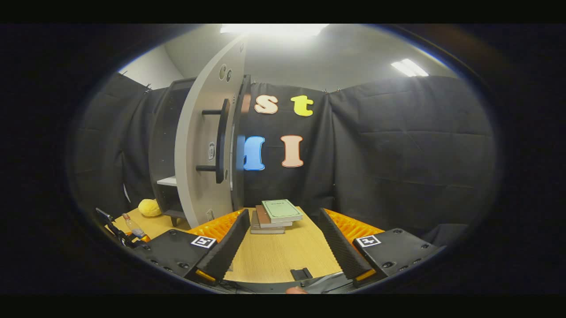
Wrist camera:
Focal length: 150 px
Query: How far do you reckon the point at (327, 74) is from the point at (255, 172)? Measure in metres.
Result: 1.382 metres
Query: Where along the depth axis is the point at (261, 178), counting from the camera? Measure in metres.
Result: 1.121 metres
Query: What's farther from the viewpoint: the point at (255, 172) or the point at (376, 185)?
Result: the point at (255, 172)
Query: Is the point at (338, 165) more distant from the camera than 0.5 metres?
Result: yes
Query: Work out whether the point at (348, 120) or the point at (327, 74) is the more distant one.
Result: the point at (327, 74)
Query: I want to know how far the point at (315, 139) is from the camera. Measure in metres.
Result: 1.145 metres
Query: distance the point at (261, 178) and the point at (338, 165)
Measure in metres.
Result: 0.614 metres
